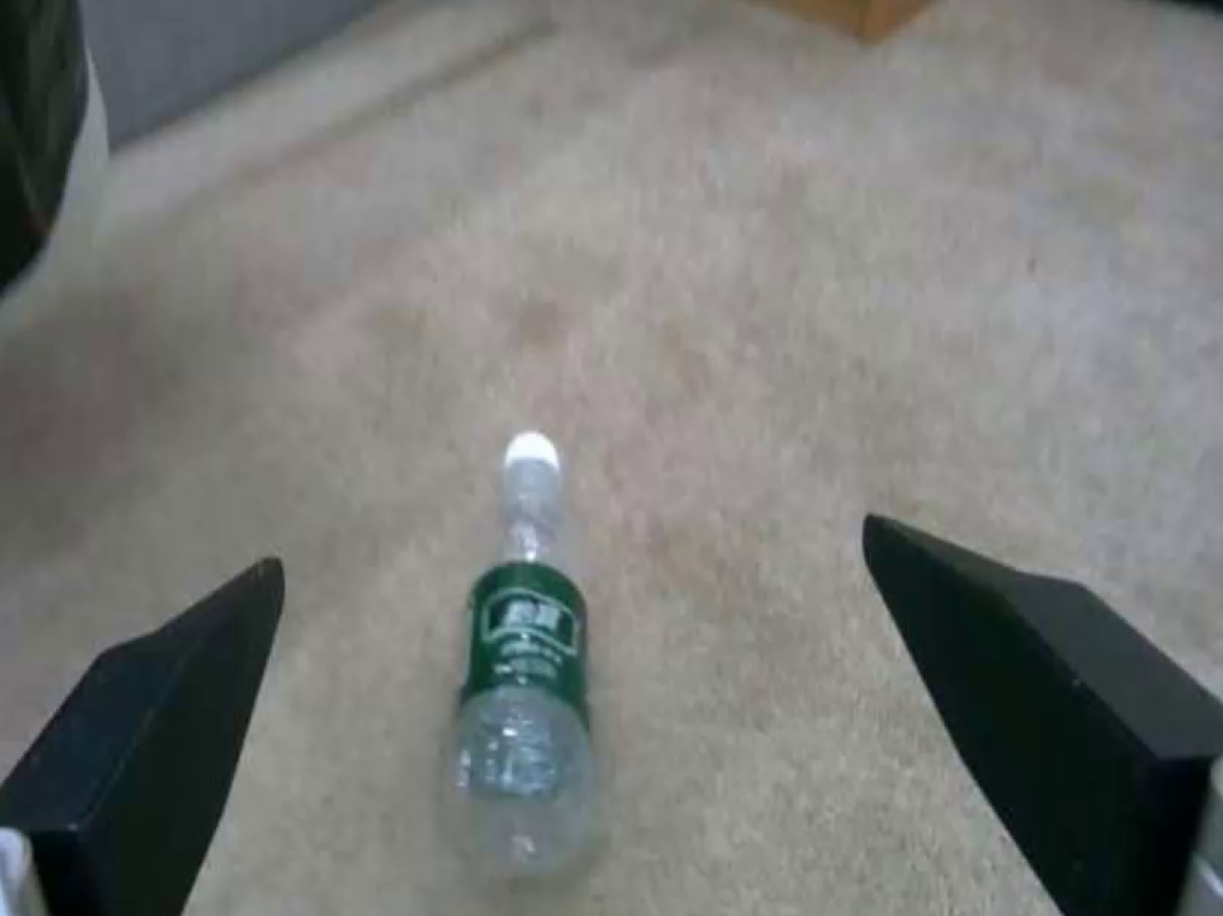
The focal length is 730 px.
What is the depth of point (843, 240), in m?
0.583
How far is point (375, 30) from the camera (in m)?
0.840
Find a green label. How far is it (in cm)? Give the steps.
Pixel: (526, 607)
Edge pixels: (470, 633), (585, 646)
Size in pixels = √((585 − 470)² + (646 − 633)²) = 116 px
Physical size ≈ 5.0 cm
Depth = focal length × physical size / size in pixels = 730 × 5.0 / 116 = 31.5 cm
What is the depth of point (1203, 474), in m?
0.434
